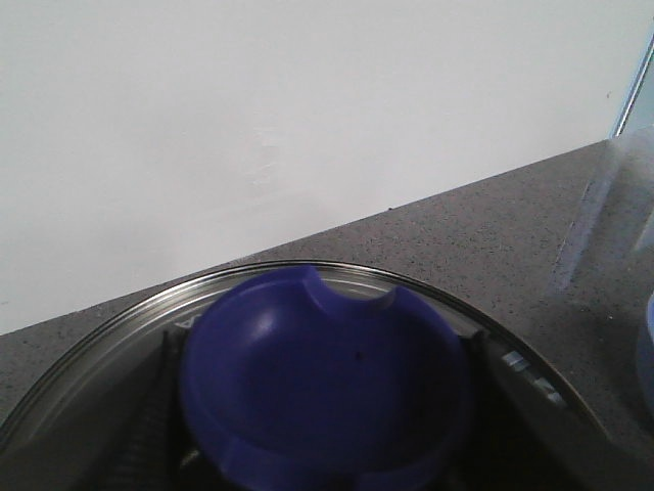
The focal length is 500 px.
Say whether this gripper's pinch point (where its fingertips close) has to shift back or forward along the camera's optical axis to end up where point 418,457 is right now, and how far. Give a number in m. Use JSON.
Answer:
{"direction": "back", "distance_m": 0.020}

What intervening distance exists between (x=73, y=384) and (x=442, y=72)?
1.283 feet

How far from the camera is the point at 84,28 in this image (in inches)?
11.09

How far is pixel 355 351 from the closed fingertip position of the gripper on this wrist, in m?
0.008

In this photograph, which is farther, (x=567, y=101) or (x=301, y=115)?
(x=567, y=101)

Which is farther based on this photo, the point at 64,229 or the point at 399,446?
the point at 64,229

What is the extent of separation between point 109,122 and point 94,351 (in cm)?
19.2

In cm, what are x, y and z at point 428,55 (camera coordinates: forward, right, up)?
(43.0, 8.6, 14.4)

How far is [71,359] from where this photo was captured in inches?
6.31

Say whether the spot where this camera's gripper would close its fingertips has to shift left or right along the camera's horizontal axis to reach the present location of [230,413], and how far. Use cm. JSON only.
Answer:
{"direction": "left", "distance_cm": 1.9}

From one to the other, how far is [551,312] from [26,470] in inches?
15.88

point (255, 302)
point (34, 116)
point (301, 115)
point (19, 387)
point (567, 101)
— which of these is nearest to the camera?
point (255, 302)

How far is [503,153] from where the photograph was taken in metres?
0.566

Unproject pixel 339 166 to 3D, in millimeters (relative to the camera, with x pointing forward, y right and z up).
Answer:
(440, 11, 52)

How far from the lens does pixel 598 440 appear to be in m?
0.074

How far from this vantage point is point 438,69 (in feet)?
1.454

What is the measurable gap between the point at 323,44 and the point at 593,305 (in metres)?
0.296

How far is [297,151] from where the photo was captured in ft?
1.335

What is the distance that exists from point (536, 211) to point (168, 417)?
19.24 inches

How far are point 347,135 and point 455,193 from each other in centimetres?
17.0

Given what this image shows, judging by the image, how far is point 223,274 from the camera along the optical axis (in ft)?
0.669

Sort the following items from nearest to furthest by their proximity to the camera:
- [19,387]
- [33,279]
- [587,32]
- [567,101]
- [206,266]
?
1. [19,387]
2. [33,279]
3. [206,266]
4. [587,32]
5. [567,101]

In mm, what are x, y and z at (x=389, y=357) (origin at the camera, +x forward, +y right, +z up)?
(115, 14, -30)

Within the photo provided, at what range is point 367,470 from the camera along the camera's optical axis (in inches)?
3.83

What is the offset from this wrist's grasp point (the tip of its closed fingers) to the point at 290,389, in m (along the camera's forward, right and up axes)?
(-0.006, -0.008, -0.003)

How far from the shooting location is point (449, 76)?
45.5 cm

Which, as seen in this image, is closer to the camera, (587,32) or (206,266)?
(206,266)
